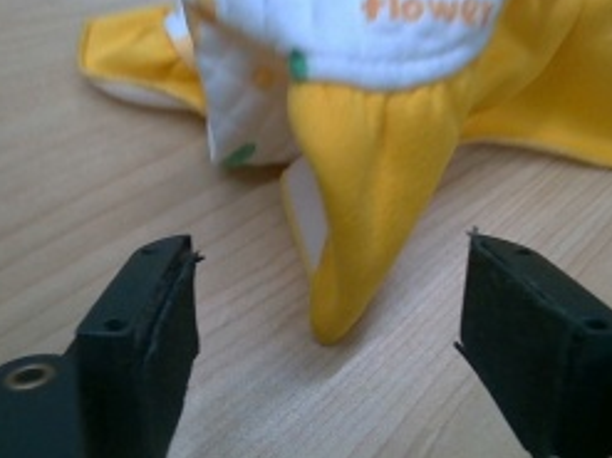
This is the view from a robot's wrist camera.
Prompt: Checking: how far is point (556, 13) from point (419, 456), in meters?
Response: 0.13

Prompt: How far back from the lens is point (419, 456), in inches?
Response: 5

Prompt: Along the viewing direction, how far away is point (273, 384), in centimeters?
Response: 15

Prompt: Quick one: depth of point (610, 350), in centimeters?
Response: 7

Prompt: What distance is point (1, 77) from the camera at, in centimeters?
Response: 20

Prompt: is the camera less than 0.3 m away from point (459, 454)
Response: Yep

